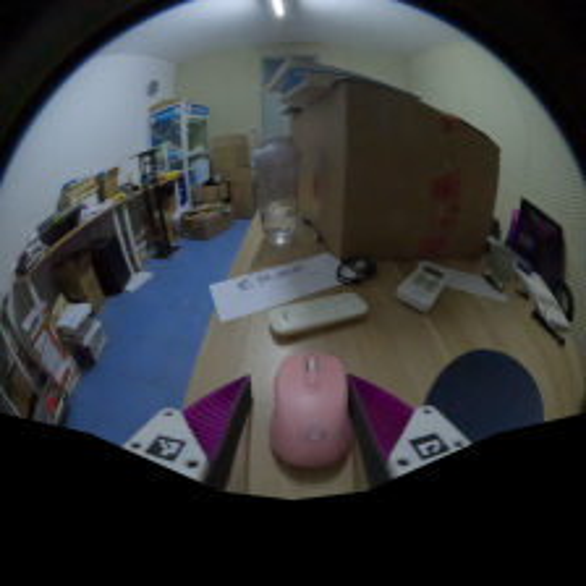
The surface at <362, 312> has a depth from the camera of 27 cm.
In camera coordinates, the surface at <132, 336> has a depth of 120 cm.
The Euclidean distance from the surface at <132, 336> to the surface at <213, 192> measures 219 cm.
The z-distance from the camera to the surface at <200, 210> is 247 cm.
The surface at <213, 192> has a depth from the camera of 268 cm.
